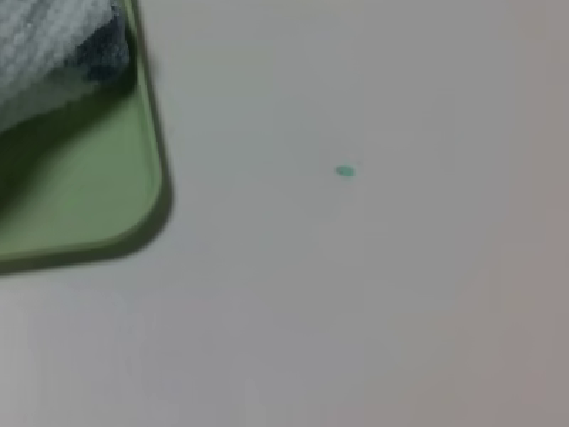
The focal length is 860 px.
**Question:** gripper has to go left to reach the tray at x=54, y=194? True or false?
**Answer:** true

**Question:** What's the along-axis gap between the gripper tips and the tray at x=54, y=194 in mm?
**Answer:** 249

